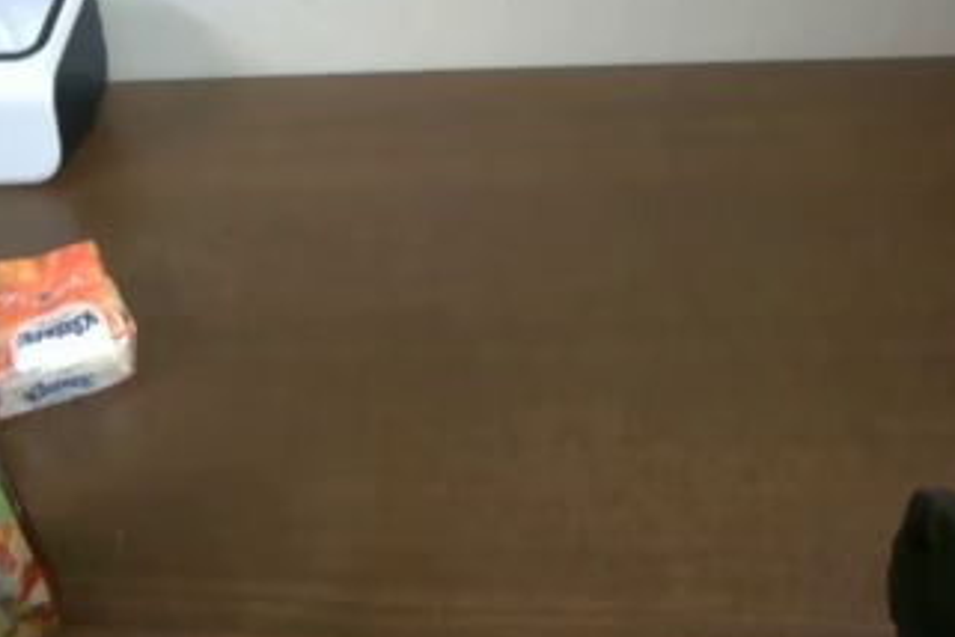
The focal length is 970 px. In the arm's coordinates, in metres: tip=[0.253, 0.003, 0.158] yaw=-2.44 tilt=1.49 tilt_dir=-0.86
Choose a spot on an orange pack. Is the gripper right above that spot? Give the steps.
Orange pack: at (55, 319)
Going straight down, the gripper lands: below the picture
Offset right in the picture ≈ -0.146 m
Offset up in the picture ≈ 0.230 m
Picture right, in the arm's axes = (cos(yaw), sin(yaw)) = (cos(-2.44), sin(-2.44)) = (-0.764, -0.645)
Picture up, in the arm's axes = (-sin(yaw), cos(yaw)) = (0.645, -0.764)
Move = offset right × picture right + offset up × picture up = -0.146 × (-0.764, -0.645) + 0.230 × (0.645, -0.764) = (0.260, -0.082) m
Goal = tip + move = (0.253, 0.003) + (0.260, -0.082) = (0.513, -0.079) m
Length of the move = √(0.260² + (-0.082)²) = 0.273 m
Lined up (within 0.02 m)? 0.273 ≥ 0.02, so no
